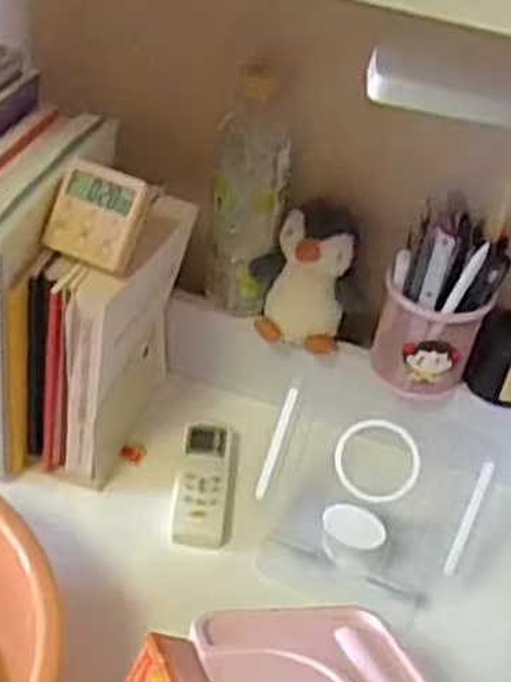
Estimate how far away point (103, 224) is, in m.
0.645
